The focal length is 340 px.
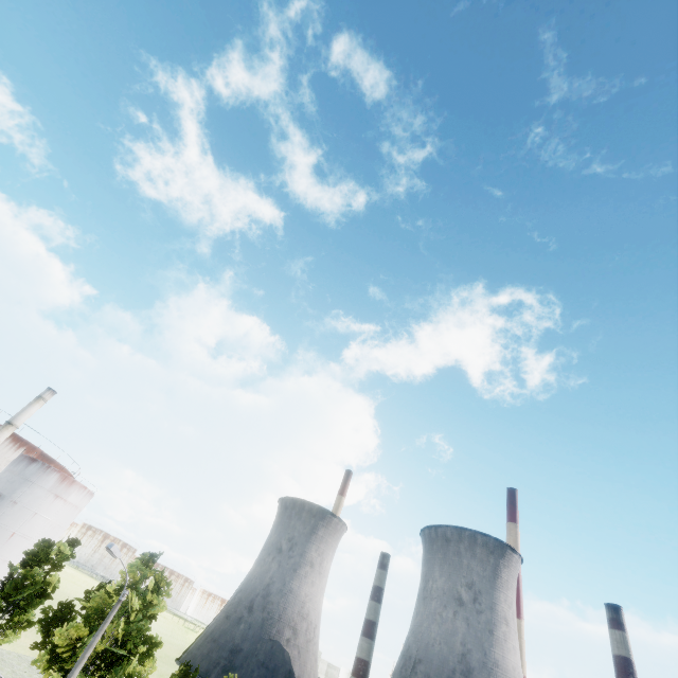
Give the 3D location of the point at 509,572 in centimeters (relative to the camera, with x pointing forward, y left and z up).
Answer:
(7781, -3903, -5362)

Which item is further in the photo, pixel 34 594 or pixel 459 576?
pixel 459 576

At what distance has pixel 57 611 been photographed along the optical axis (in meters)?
22.0

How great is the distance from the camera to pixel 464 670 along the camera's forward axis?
6359 centimetres

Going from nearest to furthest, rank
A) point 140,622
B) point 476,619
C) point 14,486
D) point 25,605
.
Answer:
1. point 140,622
2. point 25,605
3. point 14,486
4. point 476,619

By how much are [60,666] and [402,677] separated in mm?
75834

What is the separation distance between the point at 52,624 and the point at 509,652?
3236 inches

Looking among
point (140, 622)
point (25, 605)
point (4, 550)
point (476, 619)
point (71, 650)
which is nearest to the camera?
point (71, 650)

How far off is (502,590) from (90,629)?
277ft

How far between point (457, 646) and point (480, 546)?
19906 millimetres

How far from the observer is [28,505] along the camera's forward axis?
48844 millimetres

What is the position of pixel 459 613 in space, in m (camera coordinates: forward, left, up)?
(70.94, -25.16, -57.53)

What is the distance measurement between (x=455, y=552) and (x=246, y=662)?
2100 inches

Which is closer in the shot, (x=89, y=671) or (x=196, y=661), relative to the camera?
(x=89, y=671)

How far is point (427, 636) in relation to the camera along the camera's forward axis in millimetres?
70438

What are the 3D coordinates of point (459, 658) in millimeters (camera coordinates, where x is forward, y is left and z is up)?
(65125, -23099, -61360)

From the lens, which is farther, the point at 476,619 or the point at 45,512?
the point at 476,619

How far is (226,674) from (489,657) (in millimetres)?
55869

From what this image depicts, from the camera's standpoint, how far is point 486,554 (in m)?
78.1

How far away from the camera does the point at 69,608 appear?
23391mm

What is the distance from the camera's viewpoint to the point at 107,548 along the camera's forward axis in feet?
55.4

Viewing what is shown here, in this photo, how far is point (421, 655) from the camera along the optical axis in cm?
6825

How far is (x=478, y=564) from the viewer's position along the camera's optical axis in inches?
3029
